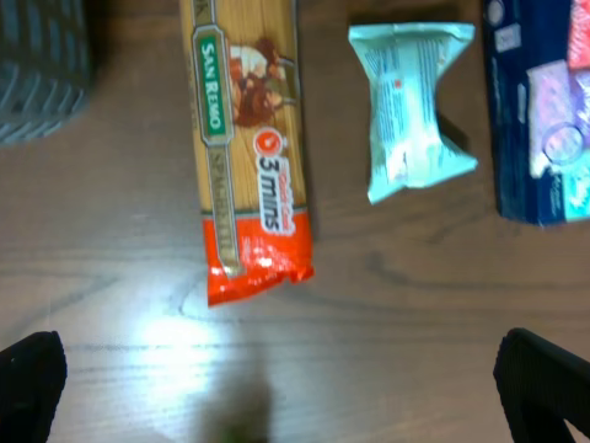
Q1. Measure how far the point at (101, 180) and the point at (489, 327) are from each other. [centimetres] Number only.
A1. 35.5

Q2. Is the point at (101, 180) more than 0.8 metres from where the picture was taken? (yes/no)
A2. no

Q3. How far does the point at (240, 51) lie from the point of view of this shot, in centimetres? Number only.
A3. 26.6

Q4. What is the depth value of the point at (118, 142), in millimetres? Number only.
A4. 306

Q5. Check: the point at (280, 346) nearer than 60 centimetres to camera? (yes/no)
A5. yes

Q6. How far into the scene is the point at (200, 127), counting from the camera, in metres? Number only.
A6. 0.283

